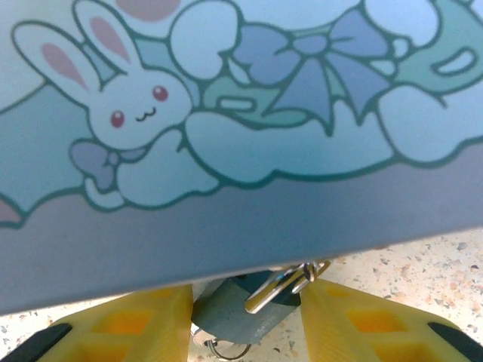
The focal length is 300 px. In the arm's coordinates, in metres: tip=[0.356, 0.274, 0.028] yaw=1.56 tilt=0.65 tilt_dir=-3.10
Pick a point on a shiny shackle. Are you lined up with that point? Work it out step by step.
Shiny shackle: at (275, 290)
Going straight down, the gripper lands at: (247, 293)
Gap right in the image: about 0.008 m
Gap up in the image: about 0.003 m
Image right, in the arm's axes = (cos(yaw), sin(yaw)) = (cos(1.56), sin(1.56)) = (0.011, 1.000)
Image up, in the arm's axes = (-sin(yaw), cos(yaw)) = (-1.000, 0.011)
Move = gap right * image right + gap up * image up = 0.008 * (0.011, 1.000) + 0.003 * (-1.000, 0.011) = (-0.003, 0.008) m
Goal = tip + move = (0.356, 0.274) + (-0.003, 0.008) = (0.353, 0.282) m
Length of the move = sqrt((-0.003)^2 + 0.008^2) = 0.009 m
Lined up (within 0.02 m)? 0.009 < 0.02, so yes
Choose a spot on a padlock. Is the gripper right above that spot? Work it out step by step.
Padlock: at (226, 320)
Going straight down, the gripper lands at: (247, 293)
Gap right in the image: about -0.006 m
Gap up in the image: about -0.006 m
Image right, in the arm's axes = (cos(yaw), sin(yaw)) = (cos(1.56), sin(1.56)) = (0.011, 1.000)
Image up, in the arm's axes = (-sin(yaw), cos(yaw)) = (-1.000, 0.011)
Move = gap right * image right + gap up * image up = -0.006 * (0.011, 1.000) + (-0.006) * (-1.000, 0.011) = (0.006, -0.006) m
Goal = tip + move = (0.356, 0.274) + (0.006, -0.006) = (0.362, 0.268) m
Length of the move = sqrt(0.006^2 + (-0.006)^2) = 0.008 m
Lined up (within 0.02 m)? 0.008 < 0.02, so yes
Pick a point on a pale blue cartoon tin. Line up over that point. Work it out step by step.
Pale blue cartoon tin: at (241, 151)
Going straight down, the gripper lands at: (247, 293)
Gap right in the image: about 0.002 m
Gap up in the image: about 0.027 m
Image right, in the arm's axes = (cos(yaw), sin(yaw)) = (cos(1.56), sin(1.56)) = (0.011, 1.000)
Image up, in the arm's axes = (-sin(yaw), cos(yaw)) = (-1.000, 0.011)
Move = gap right * image right + gap up * image up = 0.002 * (0.011, 1.000) + 0.027 * (-1.000, 0.011) = (-0.027, 0.002) m
Goal = tip + move = (0.356, 0.274) + (-0.027, 0.002) = (0.329, 0.276) m
Length of the move = sqrt((-0.027)^2 + 0.002^2) = 0.027 m
Lined up to begin with (within 0.02 m)? 0.027 >= 0.02, so no
